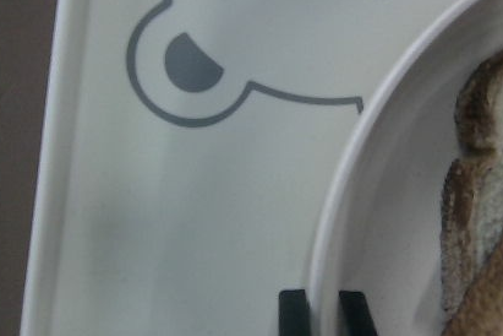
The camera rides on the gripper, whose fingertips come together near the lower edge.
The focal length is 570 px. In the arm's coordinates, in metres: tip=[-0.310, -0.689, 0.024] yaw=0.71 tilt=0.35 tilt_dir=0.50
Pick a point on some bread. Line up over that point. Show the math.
Bread: at (484, 190)
Spot straight below the gripper: (318, 323)
Error right in the image ~ 0.050 m
Error up in the image ~ 0.036 m
Image right, in the arm's axes = (cos(yaw), sin(yaw)) = (cos(0.71), sin(0.71)) = (0.758, 0.652)
Image up, in the arm's axes = (-sin(yaw), cos(yaw)) = (-0.652, 0.758)
Move = error right * image right + error up * image up = 0.050 * (0.758, 0.652) + 0.036 * (-0.652, 0.758) = (0.014, 0.060) m
Target = tip + move = (-0.310, -0.689) + (0.014, 0.060) = (-0.296, -0.629) m
Distance to move = sqrt(0.014**2 + 0.060**2) = 0.062 m
Lined up before moving (within 0.02 m)? 0.062 >= 0.02, so no
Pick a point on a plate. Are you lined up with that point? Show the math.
Plate: at (377, 248)
Spot straight below the gripper: (318, 323)
Error right in the image ~ 0.022 m
Error up in the image ~ 0.017 m
Image right, in the arm's axes = (cos(yaw), sin(yaw)) = (cos(0.71), sin(0.71)) = (0.758, 0.652)
Image up, in the arm's axes = (-sin(yaw), cos(yaw)) = (-0.652, 0.758)
Move = error right * image right + error up * image up = 0.022 * (0.758, 0.652) + 0.017 * (-0.652, 0.758) = (0.006, 0.027) m
Target = tip + move = (-0.310, -0.689) + (0.006, 0.027) = (-0.304, -0.662) m
Distance to move = sqrt(0.006**2 + 0.027**2) = 0.028 m
Lined up (within 0.02 m)? 0.028 >= 0.02, so no
